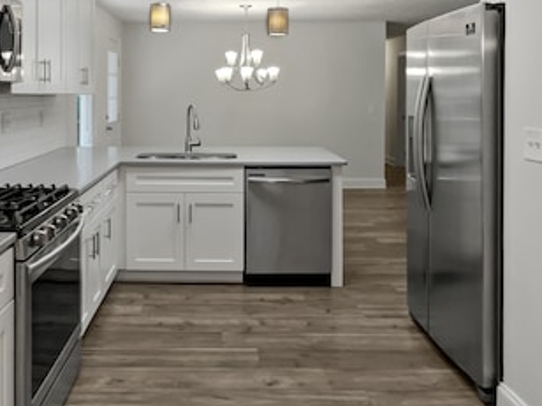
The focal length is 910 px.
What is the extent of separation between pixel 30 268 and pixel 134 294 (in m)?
3.18

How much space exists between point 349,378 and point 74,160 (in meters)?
2.69

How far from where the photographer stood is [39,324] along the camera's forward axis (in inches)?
121

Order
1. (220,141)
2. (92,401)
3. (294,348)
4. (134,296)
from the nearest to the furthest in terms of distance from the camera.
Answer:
1. (92,401)
2. (294,348)
3. (134,296)
4. (220,141)

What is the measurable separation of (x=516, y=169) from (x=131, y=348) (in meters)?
2.19

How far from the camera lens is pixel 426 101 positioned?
4625 millimetres

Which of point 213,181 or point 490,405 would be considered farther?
point 213,181

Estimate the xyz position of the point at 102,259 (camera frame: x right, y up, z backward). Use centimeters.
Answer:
(-101, -34, -541)

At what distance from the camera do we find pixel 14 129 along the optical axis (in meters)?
5.46

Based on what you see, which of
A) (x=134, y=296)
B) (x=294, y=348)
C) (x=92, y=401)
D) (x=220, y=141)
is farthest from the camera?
(x=220, y=141)

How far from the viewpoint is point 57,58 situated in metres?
5.43

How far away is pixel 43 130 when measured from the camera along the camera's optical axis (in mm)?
6362

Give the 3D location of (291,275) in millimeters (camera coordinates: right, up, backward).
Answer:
(143, -516, -6491)

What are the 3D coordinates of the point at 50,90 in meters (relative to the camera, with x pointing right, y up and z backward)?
(-1.26, 0.64, -5.20)

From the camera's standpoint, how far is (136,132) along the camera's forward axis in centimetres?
1258

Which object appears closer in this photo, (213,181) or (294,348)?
(294,348)

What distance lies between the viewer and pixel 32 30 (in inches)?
186

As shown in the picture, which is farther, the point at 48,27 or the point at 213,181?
the point at 213,181

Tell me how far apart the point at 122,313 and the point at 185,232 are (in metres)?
1.07

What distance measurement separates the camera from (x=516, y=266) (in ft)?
11.8

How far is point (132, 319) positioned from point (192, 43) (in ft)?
25.4

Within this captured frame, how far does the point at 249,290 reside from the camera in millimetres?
6272

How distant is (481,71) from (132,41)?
9.18 m
